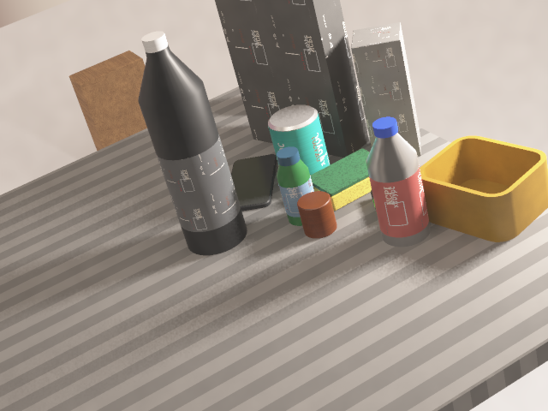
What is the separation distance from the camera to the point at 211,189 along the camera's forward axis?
4.216 ft

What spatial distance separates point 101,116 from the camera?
11.493 ft

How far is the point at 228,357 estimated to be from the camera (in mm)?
1141

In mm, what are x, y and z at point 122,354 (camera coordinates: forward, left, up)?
(1194, 188, -184)

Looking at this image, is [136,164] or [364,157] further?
[136,164]

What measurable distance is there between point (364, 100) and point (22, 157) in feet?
9.368

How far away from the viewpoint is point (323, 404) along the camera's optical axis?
103.7cm

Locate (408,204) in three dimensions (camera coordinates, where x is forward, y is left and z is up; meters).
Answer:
(1.212, -0.168, 0.002)

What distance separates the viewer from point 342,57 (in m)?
1.413

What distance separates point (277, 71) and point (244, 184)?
0.180m

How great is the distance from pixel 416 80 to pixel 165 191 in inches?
93.84

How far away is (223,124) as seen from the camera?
1.676 meters

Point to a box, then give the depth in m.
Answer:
(385, 80), 1.368 m

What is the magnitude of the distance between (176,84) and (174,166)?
0.113 metres

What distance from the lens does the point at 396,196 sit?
3.953ft

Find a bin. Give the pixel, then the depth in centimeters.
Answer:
(485, 175), 132.3 centimeters

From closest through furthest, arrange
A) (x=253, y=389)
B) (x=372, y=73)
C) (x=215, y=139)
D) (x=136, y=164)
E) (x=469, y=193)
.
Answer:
(x=253, y=389) < (x=469, y=193) < (x=215, y=139) < (x=372, y=73) < (x=136, y=164)

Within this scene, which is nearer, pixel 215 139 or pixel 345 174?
pixel 215 139

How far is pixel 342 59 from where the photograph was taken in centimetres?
141.4
